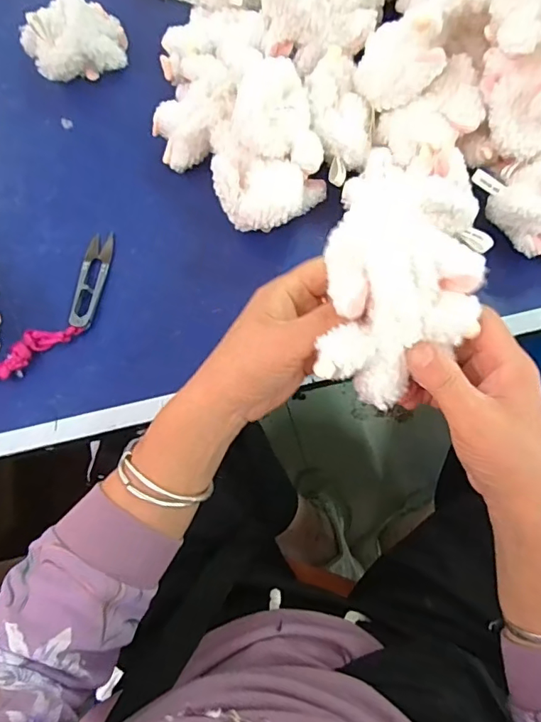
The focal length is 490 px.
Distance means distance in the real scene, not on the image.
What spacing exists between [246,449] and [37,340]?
0.977 feet

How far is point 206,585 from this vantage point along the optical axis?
0.452 m

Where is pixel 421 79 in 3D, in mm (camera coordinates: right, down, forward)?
(127, -236, 426)

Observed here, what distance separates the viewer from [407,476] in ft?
2.972

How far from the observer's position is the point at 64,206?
1.646 feet

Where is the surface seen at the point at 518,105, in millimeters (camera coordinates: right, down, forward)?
(204, -209, 414)

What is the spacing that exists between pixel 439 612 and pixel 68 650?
1.076 ft

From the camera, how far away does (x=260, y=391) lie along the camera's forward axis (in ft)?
1.055

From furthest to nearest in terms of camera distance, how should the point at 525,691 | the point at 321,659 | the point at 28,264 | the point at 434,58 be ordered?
the point at 28,264 → the point at 434,58 → the point at 321,659 → the point at 525,691

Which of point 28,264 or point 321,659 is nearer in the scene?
point 321,659

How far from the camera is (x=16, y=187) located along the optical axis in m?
0.515

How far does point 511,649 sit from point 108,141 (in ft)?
1.888

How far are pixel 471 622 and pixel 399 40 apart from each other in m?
0.507

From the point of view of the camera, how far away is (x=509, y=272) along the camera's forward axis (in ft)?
1.474

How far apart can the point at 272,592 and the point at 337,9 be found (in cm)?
55.4

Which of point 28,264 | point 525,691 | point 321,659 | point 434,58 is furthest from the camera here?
point 28,264

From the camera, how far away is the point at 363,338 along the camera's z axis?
30.1 cm

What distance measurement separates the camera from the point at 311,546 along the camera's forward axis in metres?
0.719

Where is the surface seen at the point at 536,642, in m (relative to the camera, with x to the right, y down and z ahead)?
(0.168, 0.177, 0.302)

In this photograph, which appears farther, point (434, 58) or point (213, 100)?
point (213, 100)

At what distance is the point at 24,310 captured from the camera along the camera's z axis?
0.448 metres

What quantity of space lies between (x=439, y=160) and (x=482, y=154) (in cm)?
4.8
